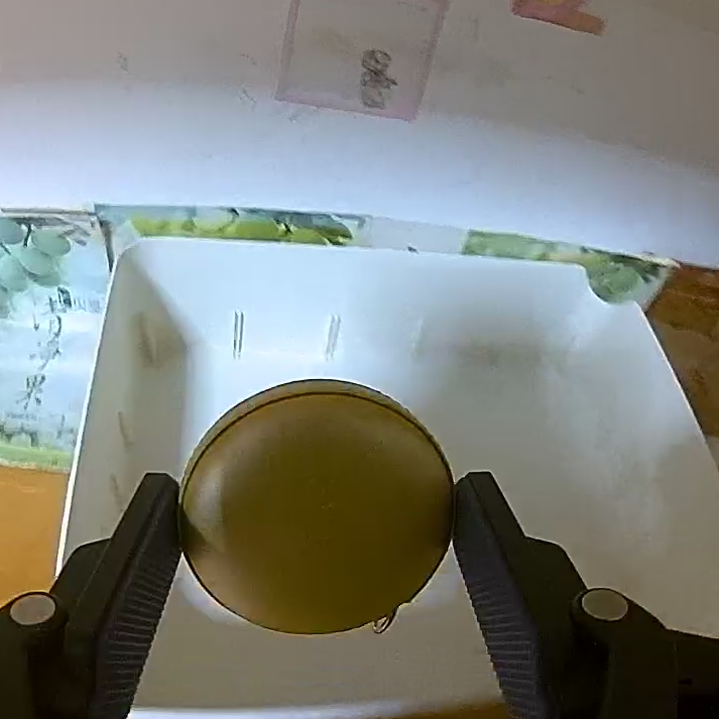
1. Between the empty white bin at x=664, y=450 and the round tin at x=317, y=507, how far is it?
Approx. 11.6in.
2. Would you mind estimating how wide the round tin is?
Approx. 1.9in.
